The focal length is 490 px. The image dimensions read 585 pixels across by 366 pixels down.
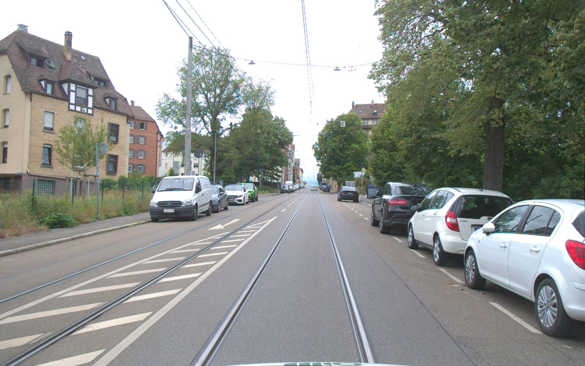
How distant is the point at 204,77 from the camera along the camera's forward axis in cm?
7248

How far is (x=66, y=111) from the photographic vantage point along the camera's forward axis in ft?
157

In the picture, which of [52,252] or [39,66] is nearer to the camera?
[52,252]

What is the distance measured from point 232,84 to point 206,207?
4991cm

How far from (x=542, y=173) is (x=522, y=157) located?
5.62 feet

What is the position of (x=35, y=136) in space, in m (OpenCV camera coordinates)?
(-24.01, -3.79, 45.11)

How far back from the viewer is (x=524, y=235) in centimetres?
638

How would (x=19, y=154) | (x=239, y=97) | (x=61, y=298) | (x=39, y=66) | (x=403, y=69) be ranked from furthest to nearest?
(x=239, y=97), (x=39, y=66), (x=19, y=154), (x=403, y=69), (x=61, y=298)

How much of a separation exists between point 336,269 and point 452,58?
6795mm

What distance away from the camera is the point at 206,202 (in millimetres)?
22565

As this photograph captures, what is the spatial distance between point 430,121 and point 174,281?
1012 inches

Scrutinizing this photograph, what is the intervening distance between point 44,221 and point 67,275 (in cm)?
932

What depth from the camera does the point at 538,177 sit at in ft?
87.3

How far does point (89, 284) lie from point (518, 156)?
26.1m

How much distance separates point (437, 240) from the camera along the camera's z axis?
34.9 feet

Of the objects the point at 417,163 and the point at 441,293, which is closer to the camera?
the point at 441,293

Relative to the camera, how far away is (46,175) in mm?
45838

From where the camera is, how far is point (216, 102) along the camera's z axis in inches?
2764

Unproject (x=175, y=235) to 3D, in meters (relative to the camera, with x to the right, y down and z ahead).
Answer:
(-3.56, 1.52, 14.32)

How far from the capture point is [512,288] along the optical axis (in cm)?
668

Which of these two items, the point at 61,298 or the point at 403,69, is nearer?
the point at 61,298

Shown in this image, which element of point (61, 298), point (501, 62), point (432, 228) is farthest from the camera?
point (501, 62)

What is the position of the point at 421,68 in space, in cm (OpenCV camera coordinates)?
(433, -371, 1713)
